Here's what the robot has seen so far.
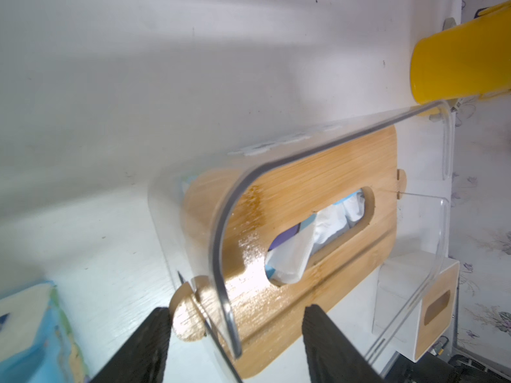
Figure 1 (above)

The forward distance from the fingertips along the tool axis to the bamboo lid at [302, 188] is 1.8 inches.
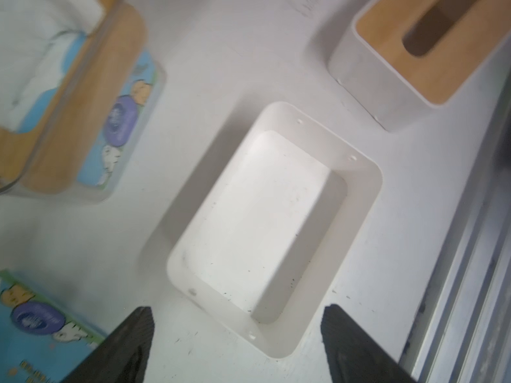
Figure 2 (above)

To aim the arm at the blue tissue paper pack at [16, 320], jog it 7.1 inches to the left and 3.1 inches down.
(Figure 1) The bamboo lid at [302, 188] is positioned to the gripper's right.
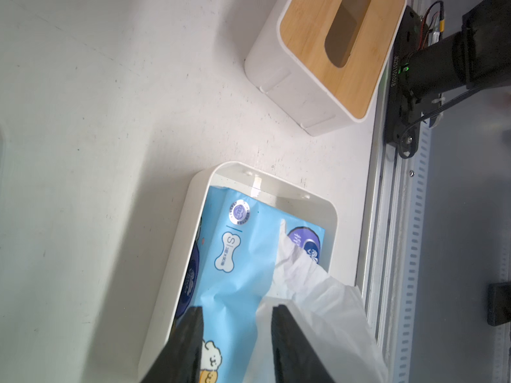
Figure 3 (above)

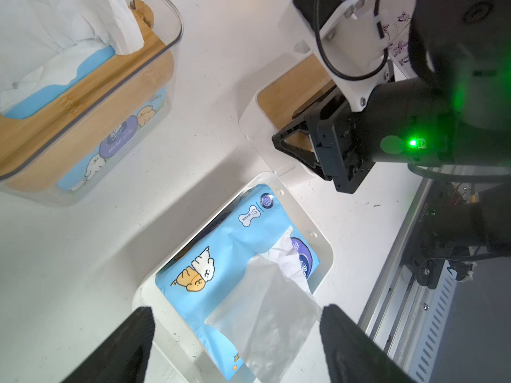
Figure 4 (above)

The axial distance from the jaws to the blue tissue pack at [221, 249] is 3.4 inches.
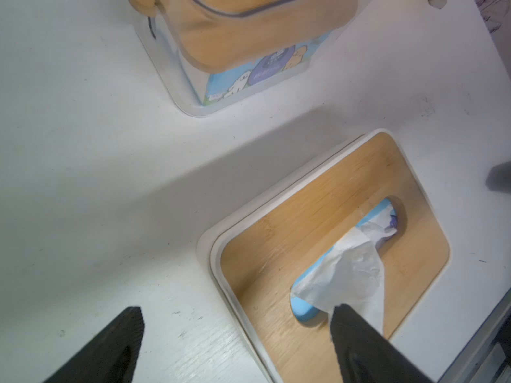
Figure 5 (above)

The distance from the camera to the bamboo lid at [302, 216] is 5.6 inches.
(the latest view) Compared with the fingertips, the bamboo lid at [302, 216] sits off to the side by 1.6 inches to the right.
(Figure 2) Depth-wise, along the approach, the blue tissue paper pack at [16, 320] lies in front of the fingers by 2.0 inches.
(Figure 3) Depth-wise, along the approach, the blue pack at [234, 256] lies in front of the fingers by 1.8 inches.
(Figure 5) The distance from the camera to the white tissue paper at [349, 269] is 5.8 inches.
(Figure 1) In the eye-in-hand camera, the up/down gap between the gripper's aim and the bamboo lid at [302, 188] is 1.4 inches up.
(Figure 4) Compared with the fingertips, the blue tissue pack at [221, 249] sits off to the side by 0.6 inches to the left.
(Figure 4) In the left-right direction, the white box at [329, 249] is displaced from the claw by 4.0 inches to the right.
